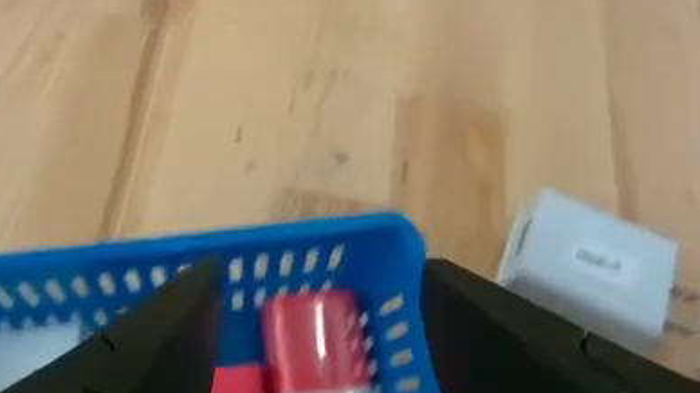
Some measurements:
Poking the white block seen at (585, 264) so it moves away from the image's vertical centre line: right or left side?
left

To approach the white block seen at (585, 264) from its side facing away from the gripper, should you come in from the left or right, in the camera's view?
right

